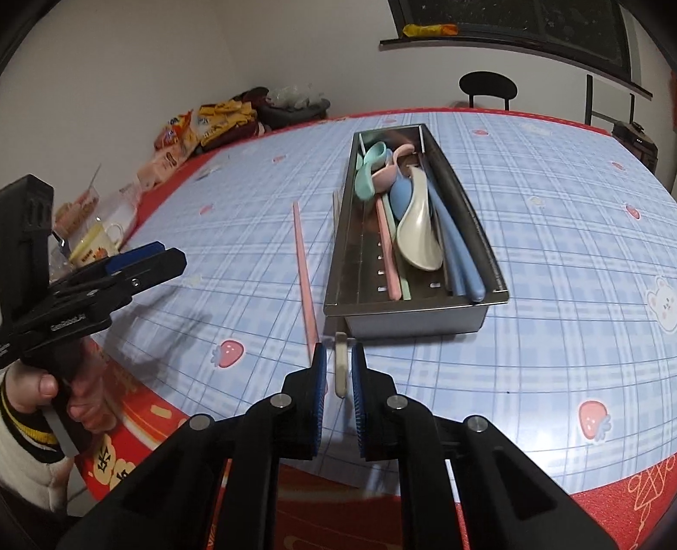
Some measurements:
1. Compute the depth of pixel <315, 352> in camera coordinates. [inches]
4.4 in
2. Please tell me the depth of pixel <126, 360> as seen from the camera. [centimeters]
20.9 cm
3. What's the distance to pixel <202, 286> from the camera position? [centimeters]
25.1 cm
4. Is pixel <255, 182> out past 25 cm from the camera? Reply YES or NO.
YES
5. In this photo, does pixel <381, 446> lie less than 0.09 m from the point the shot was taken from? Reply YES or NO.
YES
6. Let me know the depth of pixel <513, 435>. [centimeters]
9.9 cm
